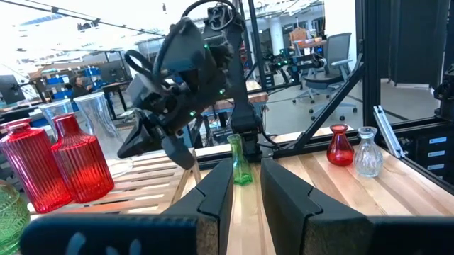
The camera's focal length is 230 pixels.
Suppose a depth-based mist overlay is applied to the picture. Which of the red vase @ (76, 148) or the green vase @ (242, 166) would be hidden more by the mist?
the green vase
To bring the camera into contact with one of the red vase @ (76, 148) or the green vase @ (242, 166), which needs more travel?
the green vase
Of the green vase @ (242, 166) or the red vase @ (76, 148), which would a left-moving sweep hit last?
the red vase
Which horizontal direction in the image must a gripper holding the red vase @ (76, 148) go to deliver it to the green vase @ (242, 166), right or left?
right
